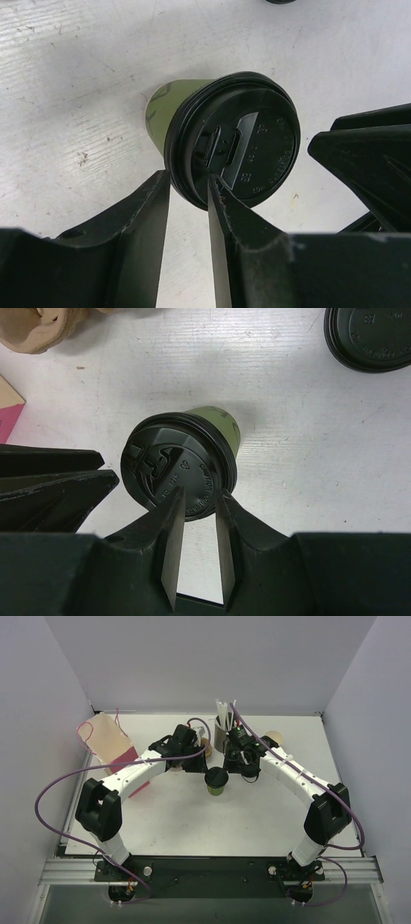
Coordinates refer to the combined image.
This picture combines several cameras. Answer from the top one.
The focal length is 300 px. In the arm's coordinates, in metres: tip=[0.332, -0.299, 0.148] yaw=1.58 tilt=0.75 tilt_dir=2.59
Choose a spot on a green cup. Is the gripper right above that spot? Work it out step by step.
Green cup: pixel (161, 108)
Going straight down, the gripper lands at: (176, 170)
Error right in the image ~ 0.014 m, ignoring height (the point only appears left of the landing spot because of the viewpoint)
Error up in the image ~ 0.024 m
Image right, in the arm's axes = (cos(yaw), sin(yaw)) = (cos(1.58), sin(1.58)) = (-0.009, 1.000)
Image up, in the arm's axes = (-sin(yaw), cos(yaw)) = (-1.000, -0.009)
Move = error right * image right + error up * image up = 0.014 * (-0.009, 1.000) + 0.024 * (-1.000, -0.009) = (-0.024, 0.014) m
Goal = tip + move = (0.332, -0.299) + (-0.024, 0.014) = (0.308, -0.285) m
Distance to move = sqrt((-0.024)**2 + 0.014**2) = 0.028 m
Lined up (within 0.02 m)? 0.028 >= 0.02, so no
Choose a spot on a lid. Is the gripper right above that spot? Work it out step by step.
Lid: pixel (248, 141)
Going straight down, the gripper lands at: (176, 170)
Error right in the image ~ 0.043 m
Error up in the image ~ 0.013 m
Image right, in the arm's axes = (cos(yaw), sin(yaw)) = (cos(1.58), sin(1.58)) = (-0.009, 1.000)
Image up, in the arm's axes = (-sin(yaw), cos(yaw)) = (-1.000, -0.009)
Move = error right * image right + error up * image up = 0.043 * (-0.009, 1.000) + 0.013 * (-1.000, -0.009) = (-0.013, 0.043) m
Goal = tip + move = (0.332, -0.299) + (-0.013, 0.043) = (0.319, -0.256) m
Distance to move = sqrt((-0.013)**2 + 0.043**2) = 0.045 m
Lined up (within 0.02 m)? 0.045 >= 0.02, so no
